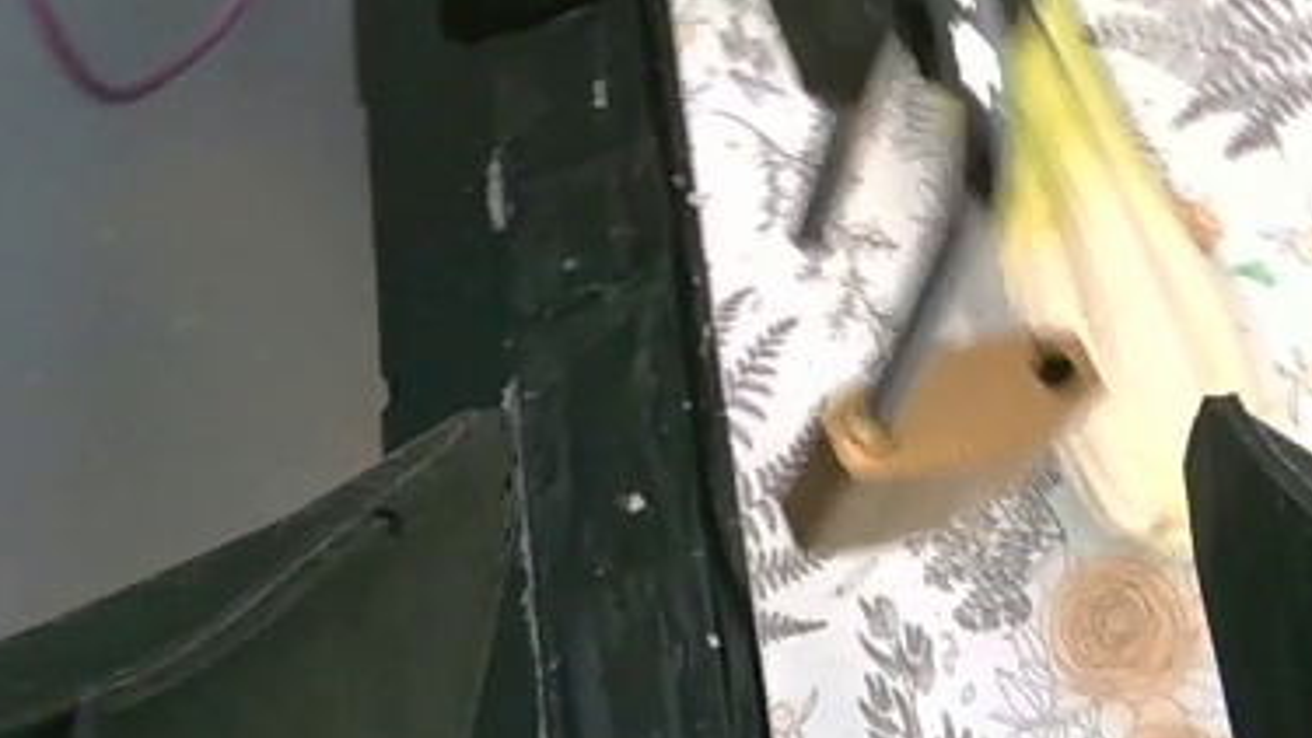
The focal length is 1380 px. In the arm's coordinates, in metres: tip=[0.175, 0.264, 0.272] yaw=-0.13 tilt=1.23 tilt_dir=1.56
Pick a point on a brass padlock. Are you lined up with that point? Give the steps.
Brass padlock: pixel (991, 403)
Spot straight below the gripper: (1176, 626)
Error right in the picture: about 0.018 m, after correcting for the viewing angle (in raw pixels, the point is left of the landing spot)
Error up in the picture: about 0.001 m
Picture right, in the arm's axes = (cos(yaw), sin(yaw)) = (cos(-0.13), sin(-0.13)) = (0.992, -0.130)
Picture up, in the arm's axes = (-sin(yaw), cos(yaw)) = (0.130, 0.992)
Move = error right * picture right + error up * picture up = 0.018 * (0.992, -0.130) + 0.001 * (0.130, 0.992) = (0.018, -0.001) m
Goal = tip + move = (0.175, 0.264) + (0.018, -0.001) = (0.193, 0.263) m
Distance to move = sqrt(0.018^2 + (-0.001)^2) = 0.018 m
Lined up (within 0.02 m)? 0.018 < 0.02, so yes
